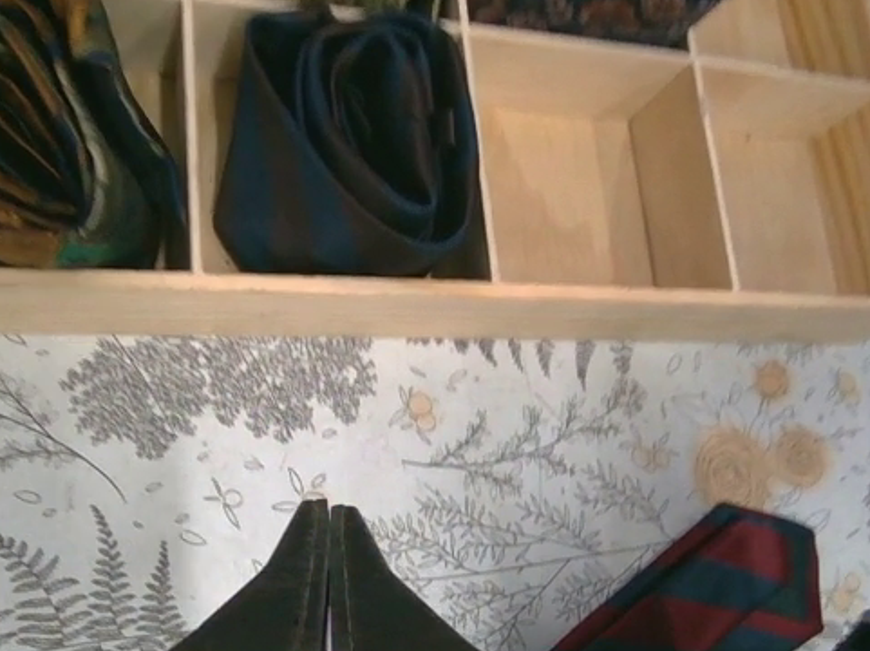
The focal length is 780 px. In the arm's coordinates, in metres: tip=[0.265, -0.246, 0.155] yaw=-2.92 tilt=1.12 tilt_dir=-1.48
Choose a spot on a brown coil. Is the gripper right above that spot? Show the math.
Brown coil: at (0, 116)
Going straight down, the gripper lands at: (234, 561)
Gap right in the image ≈ -0.089 m
Gap up in the image ≈ 0.143 m
Image right, in the arm's axes = (cos(yaw), sin(yaw)) = (cos(-2.92), sin(-2.92)) = (-0.976, -0.220)
Image up, in the arm's axes = (-sin(yaw), cos(yaw)) = (0.220, -0.976)
Move = gap right × image right + gap up × image up = -0.089 × (-0.976, -0.220) + 0.143 × (0.220, -0.976) = (0.118, -0.120) m
New position = tip + move = (0.265, -0.246) + (0.118, -0.120) = (0.383, -0.366) m
Distance to move = √(0.118² + (-0.120)²) = 0.168 m
Lined up (within 0.02 m)? 0.168 ≥ 0.02, so no
